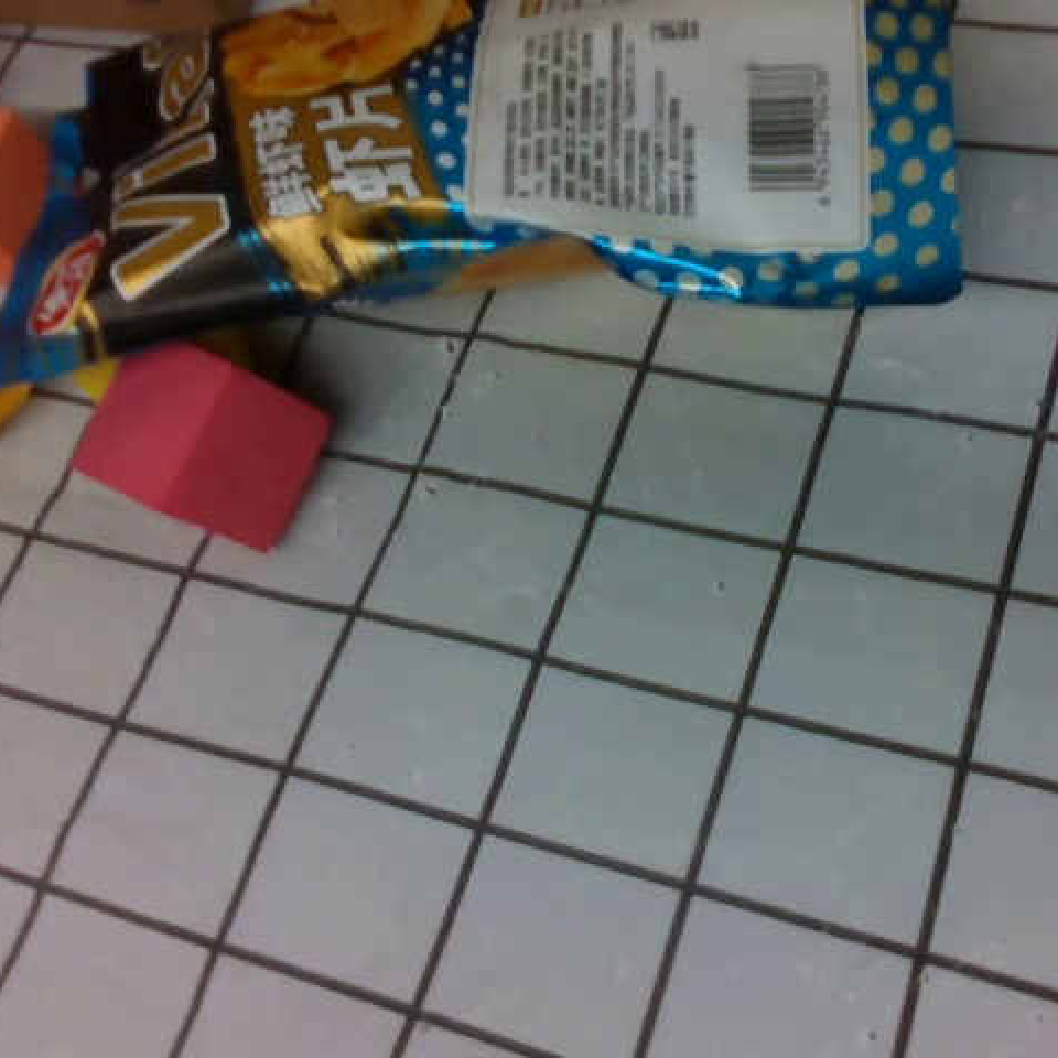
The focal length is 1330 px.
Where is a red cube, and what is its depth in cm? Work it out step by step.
Pixel: (199, 439)
Edge pixels: (170, 515), (238, 366)
Apparent size = sqrt((238 - 170)^2 + (515 - 366)^2) = 164 px
Actual size ≈ 3.5 cm
Distance from the camera = focal length * actual size / apparent size = 1330 * 3.5 / 164 = 28.4 cm
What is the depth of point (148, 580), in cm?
32.6
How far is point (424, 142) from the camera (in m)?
0.293
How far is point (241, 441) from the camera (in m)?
0.298
